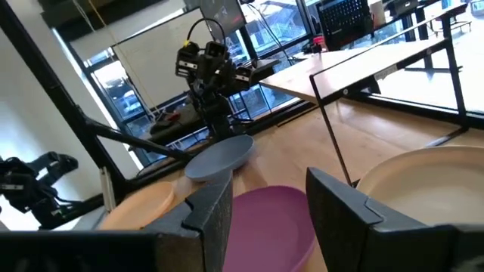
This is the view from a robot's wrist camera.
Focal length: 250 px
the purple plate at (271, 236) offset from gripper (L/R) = 2.4 cm right
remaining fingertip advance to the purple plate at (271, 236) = 17.4 cm
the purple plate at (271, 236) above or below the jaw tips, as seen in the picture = below
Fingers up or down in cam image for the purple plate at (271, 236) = down
